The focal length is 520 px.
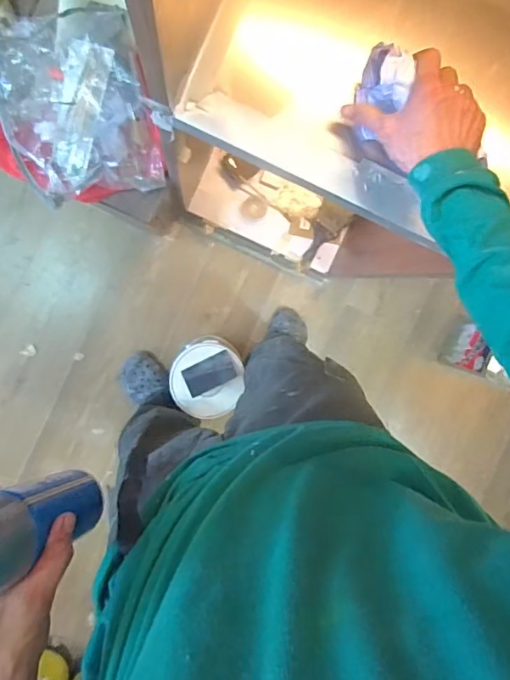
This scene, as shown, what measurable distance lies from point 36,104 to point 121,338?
2.203 feet

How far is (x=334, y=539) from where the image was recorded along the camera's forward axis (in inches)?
13.87

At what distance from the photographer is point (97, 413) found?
4.764 feet

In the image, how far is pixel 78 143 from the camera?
2.908 ft

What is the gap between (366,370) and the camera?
156.7cm

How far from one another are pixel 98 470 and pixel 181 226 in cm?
70.5

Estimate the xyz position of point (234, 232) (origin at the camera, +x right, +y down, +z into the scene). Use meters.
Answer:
(-0.053, -0.284, 1.332)

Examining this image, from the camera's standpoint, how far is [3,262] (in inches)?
54.09

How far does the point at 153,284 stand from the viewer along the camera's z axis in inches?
55.51

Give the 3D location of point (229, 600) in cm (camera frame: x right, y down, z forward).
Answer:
(-1.5, 15.5, 32.7)

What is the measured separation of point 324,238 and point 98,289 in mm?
619

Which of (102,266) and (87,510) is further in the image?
(102,266)

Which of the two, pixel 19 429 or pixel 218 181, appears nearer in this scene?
pixel 218 181

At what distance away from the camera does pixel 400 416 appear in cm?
156.4

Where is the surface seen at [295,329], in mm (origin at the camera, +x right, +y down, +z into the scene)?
(113, -32, 1442)

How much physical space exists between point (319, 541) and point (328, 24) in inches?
20.74

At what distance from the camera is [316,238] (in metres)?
1.36

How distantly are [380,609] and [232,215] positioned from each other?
114.3 cm

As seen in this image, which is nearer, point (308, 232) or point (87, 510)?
point (87, 510)

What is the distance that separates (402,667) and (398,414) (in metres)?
1.37

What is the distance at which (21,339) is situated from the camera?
140.0 centimetres

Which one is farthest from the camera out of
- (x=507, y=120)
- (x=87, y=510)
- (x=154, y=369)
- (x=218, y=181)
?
(x=154, y=369)

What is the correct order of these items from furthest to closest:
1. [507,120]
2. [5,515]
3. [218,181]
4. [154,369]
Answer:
[154,369] → [218,181] → [507,120] → [5,515]
